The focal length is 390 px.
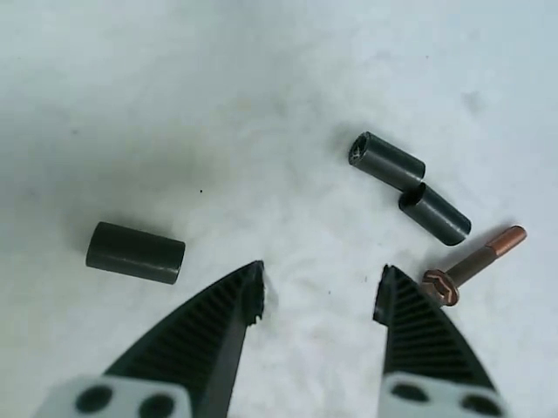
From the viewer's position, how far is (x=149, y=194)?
0.16 metres

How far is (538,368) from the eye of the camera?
0.23 metres

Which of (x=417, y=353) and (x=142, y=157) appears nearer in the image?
(x=417, y=353)

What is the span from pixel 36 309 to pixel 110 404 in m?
0.10

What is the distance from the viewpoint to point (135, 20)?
161 mm

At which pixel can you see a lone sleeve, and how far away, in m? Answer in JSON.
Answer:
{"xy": [134, 252], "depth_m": 0.145}

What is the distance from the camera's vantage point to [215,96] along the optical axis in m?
0.17

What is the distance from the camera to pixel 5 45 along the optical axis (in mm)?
144

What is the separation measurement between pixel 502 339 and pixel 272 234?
14.5 centimetres

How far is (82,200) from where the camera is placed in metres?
0.15

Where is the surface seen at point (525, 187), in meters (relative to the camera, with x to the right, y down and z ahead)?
(0.136, -0.012, 0.226)

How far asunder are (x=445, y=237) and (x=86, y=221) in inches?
6.32

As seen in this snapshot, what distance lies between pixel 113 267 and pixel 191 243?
0.03m

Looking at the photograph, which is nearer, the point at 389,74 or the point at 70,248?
the point at 70,248

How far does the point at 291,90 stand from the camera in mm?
181

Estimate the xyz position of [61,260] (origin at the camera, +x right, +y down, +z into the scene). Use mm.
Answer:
(-85, 19, 149)

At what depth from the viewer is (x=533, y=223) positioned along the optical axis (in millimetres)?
227

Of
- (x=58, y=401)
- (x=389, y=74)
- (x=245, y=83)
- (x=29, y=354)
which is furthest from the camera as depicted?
(x=389, y=74)
